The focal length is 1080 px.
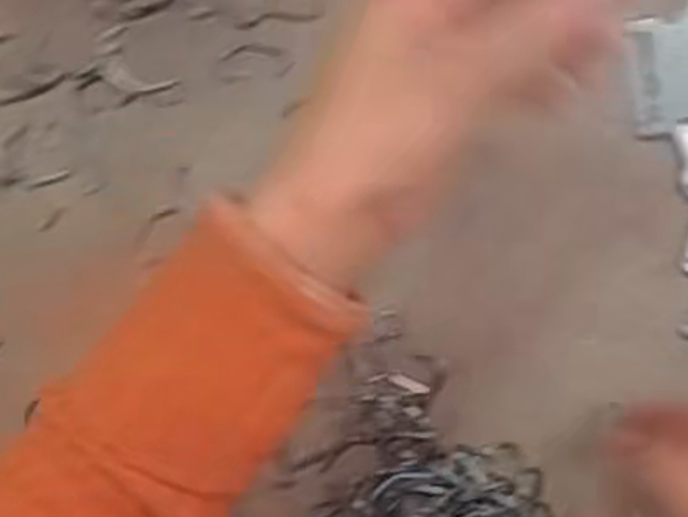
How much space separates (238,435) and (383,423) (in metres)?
0.151

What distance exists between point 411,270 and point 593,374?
97 mm

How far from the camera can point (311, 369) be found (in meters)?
0.354

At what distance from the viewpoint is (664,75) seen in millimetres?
468

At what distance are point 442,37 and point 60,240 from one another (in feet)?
0.735

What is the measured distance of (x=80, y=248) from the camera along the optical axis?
1.631ft

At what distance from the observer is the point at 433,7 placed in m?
0.345

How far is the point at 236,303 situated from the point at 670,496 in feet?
0.544

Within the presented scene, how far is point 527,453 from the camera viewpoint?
0.488m

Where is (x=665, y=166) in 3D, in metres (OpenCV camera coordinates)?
(0.144, -0.042, 0.477)

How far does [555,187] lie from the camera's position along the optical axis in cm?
48.2

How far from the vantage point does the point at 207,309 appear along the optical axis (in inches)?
13.31

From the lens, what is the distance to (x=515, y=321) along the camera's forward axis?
0.487 meters

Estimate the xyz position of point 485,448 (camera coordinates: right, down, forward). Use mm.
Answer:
(65, 87, 487)

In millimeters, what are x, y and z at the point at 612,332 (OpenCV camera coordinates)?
(124, 34, 488)

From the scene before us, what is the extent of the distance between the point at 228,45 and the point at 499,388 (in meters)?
0.190

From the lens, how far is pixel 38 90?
1.615 ft

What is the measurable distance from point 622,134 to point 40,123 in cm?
25.0
